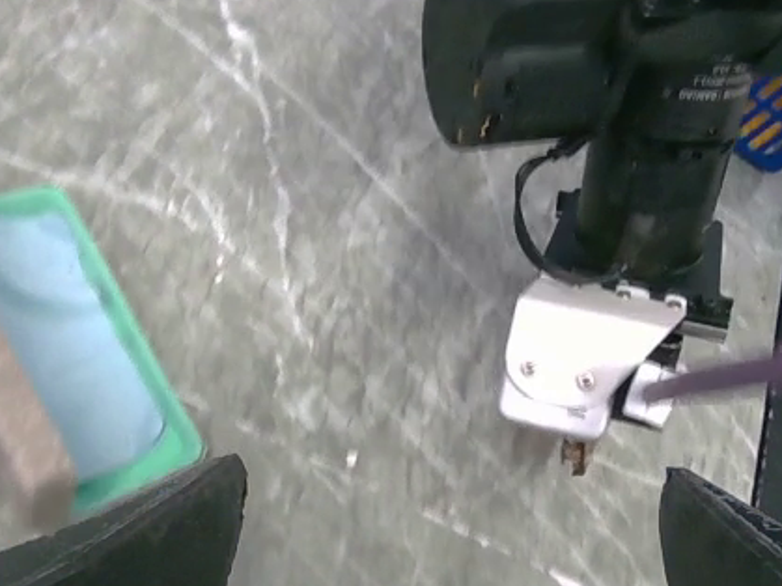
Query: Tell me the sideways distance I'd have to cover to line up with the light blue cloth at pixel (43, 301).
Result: 0.205 m to the left
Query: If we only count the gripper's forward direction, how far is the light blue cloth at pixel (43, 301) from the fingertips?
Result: 0.171 m
